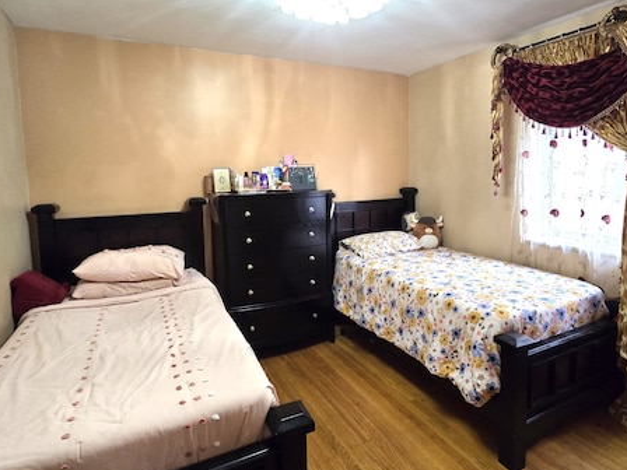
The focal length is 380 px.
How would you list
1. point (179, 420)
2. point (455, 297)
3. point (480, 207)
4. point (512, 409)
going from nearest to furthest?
1. point (179, 420)
2. point (512, 409)
3. point (455, 297)
4. point (480, 207)

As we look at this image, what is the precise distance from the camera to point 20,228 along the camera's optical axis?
2266 millimetres

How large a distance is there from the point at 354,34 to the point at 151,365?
7.62ft

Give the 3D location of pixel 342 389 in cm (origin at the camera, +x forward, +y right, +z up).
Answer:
(249, 19, -99)

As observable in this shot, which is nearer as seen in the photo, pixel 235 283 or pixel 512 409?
pixel 512 409

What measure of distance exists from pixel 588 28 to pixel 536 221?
1.25 meters

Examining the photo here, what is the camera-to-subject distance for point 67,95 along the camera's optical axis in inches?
97.4

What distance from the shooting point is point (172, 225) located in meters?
2.82

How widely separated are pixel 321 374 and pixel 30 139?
2468mm

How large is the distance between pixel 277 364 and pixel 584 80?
8.86 feet

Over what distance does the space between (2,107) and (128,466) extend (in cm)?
202

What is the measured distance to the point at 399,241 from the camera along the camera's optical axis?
127 inches

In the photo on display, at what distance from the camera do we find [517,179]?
2697 mm

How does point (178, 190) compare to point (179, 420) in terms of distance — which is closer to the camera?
point (179, 420)

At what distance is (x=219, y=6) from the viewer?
6.77 feet

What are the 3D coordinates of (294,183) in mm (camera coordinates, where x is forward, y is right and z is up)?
(3113, -153, 435)

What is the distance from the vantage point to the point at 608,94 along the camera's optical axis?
78.4 inches

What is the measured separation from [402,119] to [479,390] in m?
2.65

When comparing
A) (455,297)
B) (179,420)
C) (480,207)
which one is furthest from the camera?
(480,207)

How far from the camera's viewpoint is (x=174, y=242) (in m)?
2.84

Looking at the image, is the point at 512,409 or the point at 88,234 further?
the point at 88,234

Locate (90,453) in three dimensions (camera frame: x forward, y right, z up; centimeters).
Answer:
(104, -58, -57)

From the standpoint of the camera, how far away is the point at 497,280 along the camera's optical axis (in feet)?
7.75
